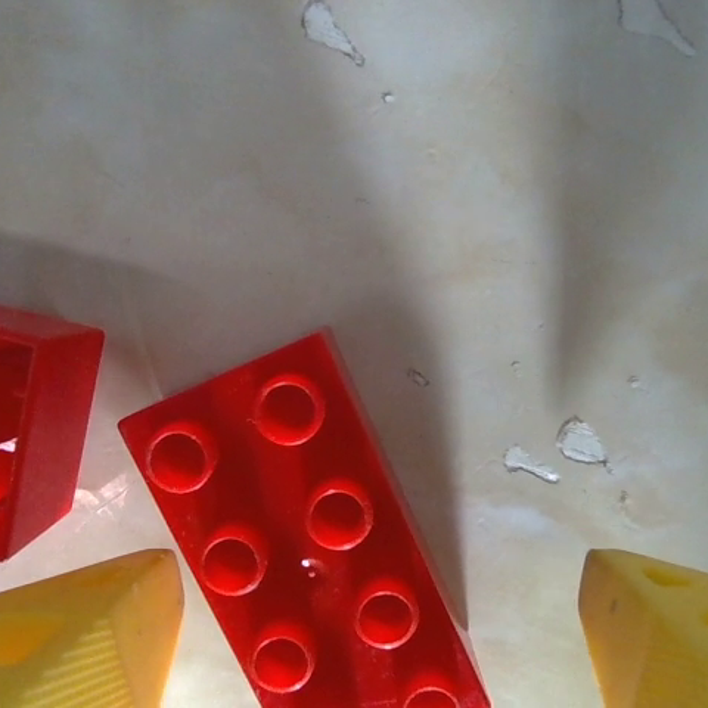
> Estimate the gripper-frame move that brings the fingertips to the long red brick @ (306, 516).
left: 11 mm, then up: 19 mm, then back: 7 mm
